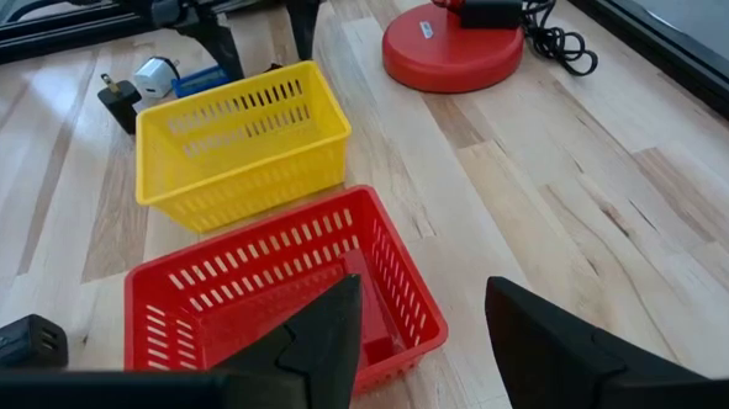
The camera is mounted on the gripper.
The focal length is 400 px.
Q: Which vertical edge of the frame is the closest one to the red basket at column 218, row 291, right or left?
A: left
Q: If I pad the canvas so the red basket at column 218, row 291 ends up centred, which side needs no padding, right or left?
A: right
